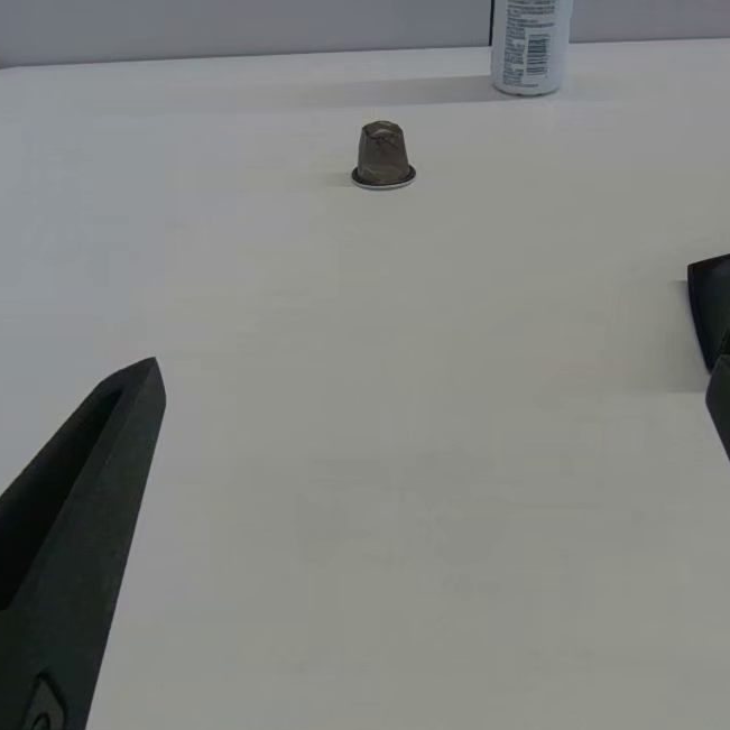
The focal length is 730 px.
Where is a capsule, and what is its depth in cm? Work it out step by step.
Position in the image: (385, 155)
Edge pixels: (383, 120), (383, 188)
Size in the image = 188 − 120 = 68 px
Physical size ≈ 3.5 cm
Distance from the camera = focal length × physical size / size in the image = 730 × 3.5 / 68 = 37.6 cm
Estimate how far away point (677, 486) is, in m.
0.231
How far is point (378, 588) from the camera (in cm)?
20.7
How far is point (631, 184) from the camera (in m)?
0.387
